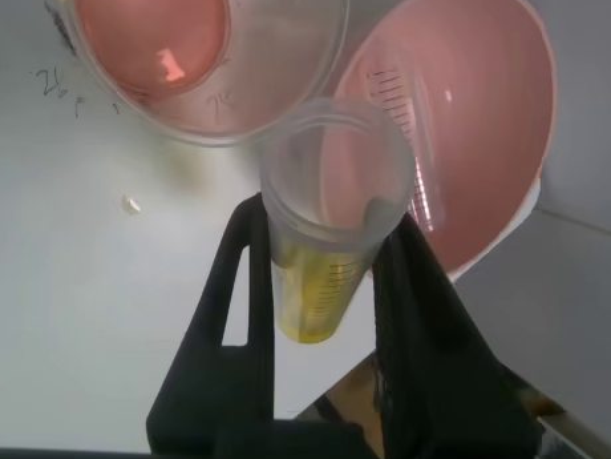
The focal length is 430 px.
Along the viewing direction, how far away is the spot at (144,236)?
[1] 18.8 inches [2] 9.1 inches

2

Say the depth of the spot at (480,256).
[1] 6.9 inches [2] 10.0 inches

2

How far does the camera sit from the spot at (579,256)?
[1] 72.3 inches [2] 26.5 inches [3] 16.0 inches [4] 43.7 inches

3

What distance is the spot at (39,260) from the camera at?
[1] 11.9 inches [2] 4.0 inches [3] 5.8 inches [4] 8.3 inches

4

